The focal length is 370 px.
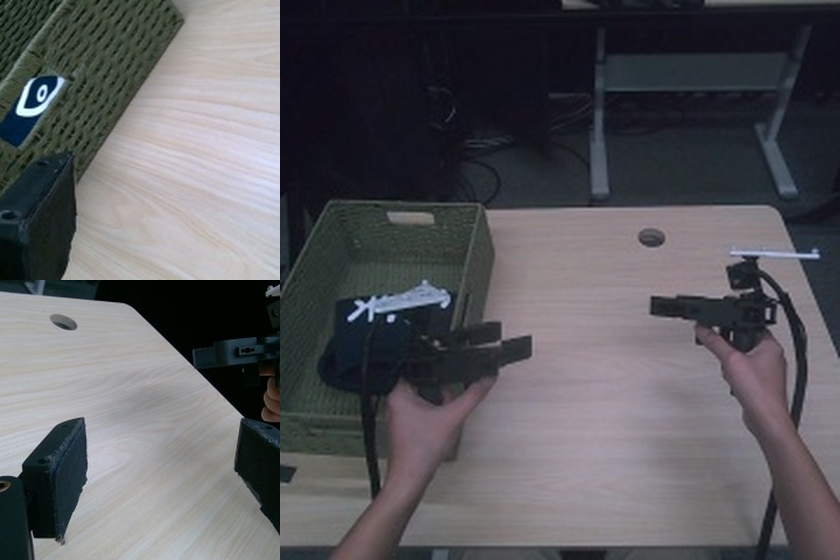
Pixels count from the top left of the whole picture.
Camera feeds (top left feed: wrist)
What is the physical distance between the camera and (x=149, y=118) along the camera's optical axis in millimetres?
376

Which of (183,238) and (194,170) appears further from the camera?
(194,170)

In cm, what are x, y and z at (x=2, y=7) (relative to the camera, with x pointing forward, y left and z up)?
(55.6, 20.4, 19.6)

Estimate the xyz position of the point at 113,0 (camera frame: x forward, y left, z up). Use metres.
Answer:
(0.377, 0.027, 0.141)

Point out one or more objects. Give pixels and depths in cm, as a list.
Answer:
- basket (70, 39): 35.8 cm

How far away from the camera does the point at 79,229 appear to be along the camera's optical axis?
1.153ft

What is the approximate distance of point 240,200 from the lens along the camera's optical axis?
260 millimetres

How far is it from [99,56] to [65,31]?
42 mm

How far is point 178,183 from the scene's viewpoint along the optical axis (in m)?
0.303

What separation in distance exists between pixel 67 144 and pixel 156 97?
0.343ft

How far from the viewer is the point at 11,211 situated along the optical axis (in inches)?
2.77

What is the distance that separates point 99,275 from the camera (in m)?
0.303

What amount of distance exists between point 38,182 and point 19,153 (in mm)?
278

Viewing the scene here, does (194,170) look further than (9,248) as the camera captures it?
Yes

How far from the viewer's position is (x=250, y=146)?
0.280 m

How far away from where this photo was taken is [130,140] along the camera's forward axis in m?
0.378

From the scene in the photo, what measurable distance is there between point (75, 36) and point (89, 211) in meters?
0.169

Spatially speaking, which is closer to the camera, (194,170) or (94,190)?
(194,170)
